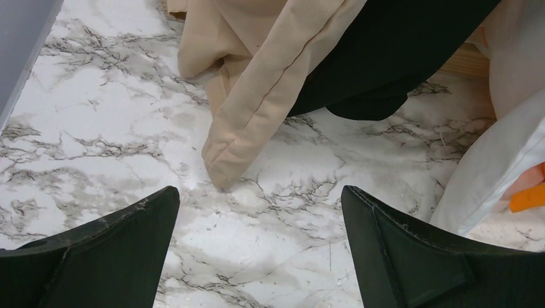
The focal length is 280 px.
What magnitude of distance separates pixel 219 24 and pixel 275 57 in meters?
0.157

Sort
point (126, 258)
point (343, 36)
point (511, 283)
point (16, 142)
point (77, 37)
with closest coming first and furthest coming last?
point (511, 283) < point (126, 258) < point (343, 36) < point (16, 142) < point (77, 37)

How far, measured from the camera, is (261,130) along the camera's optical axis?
0.234 meters

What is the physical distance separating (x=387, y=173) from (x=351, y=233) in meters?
0.237

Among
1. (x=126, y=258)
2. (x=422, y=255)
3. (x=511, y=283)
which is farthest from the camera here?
(x=126, y=258)

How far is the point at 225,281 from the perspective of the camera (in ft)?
0.962

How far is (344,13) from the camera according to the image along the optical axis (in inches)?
5.87

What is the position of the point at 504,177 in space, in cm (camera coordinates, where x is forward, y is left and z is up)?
(21.3, -17.7, -1.6)

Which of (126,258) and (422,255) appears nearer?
(422,255)

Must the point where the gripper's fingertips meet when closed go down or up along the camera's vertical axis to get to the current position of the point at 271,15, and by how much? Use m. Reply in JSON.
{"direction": "up", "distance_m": 0.142}

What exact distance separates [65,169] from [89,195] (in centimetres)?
4.2

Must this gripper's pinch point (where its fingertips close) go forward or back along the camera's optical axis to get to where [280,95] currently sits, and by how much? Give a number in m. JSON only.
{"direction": "forward", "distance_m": 0.054}

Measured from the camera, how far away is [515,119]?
0.206 m

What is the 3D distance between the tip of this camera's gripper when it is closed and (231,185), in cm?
16.5

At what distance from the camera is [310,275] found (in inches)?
11.90

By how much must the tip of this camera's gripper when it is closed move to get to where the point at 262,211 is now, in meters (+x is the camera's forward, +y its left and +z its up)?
(0.169, 0.007, -0.043)

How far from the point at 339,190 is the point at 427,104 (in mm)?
180

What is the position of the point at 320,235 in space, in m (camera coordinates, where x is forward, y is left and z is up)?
(0.316, -0.051, -0.089)

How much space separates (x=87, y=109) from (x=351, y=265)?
362 mm

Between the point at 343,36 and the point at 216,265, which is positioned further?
the point at 216,265

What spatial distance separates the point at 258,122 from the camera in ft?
0.750

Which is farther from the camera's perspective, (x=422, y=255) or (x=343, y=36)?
(x=343, y=36)

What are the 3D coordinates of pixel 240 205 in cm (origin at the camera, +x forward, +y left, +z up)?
(31.8, 4.0, -5.5)

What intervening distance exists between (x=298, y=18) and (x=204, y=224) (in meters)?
0.236

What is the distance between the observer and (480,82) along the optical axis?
1.304 ft

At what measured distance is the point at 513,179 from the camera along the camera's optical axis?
8.50 inches

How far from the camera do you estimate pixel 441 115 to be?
376 millimetres
